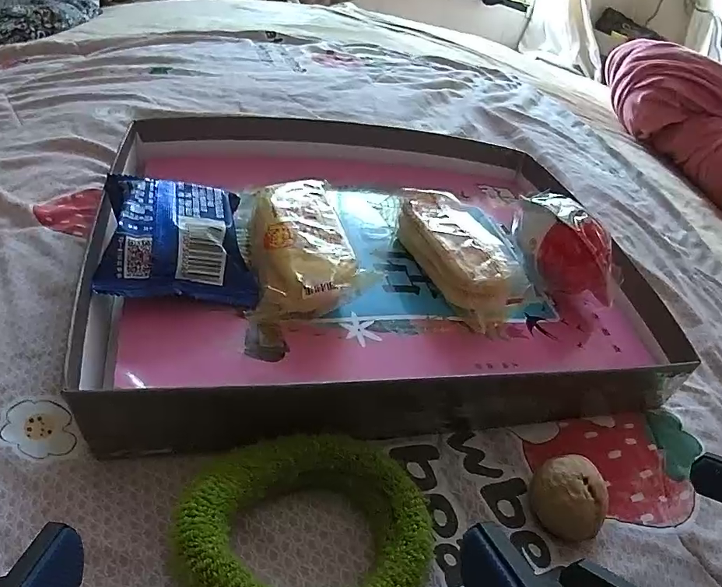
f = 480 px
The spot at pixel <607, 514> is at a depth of 16.8 centimeters.
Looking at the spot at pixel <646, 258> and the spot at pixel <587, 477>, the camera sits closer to the spot at pixel <587, 477>.
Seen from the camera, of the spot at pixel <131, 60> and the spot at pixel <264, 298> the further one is the spot at pixel <131, 60>.
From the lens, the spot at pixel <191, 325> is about 19.1 centimeters away.
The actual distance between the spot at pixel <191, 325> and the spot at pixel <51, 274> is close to 8.7 centimeters.
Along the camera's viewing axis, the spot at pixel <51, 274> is 20.4 centimeters out.
